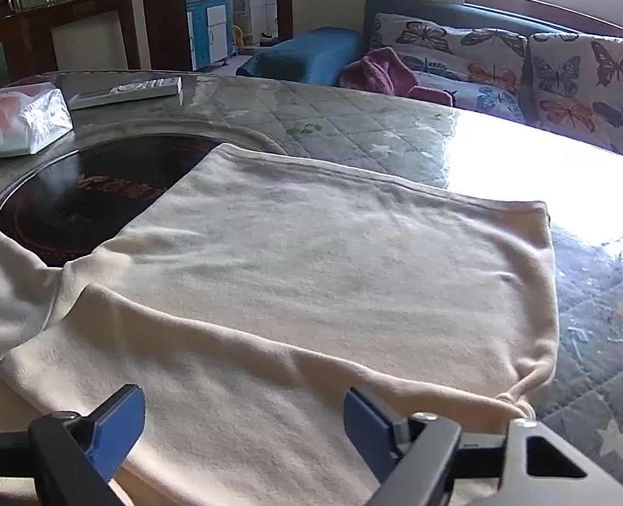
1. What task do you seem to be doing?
Folding a piece of clothing
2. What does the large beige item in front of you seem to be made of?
It seems to be made of soft fabric.
3. Which is closer: the point at <417, 303>, the point at <278, 12>?
the point at <417, 303>
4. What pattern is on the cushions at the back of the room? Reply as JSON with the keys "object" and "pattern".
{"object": "cushions", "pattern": "butterflies"}
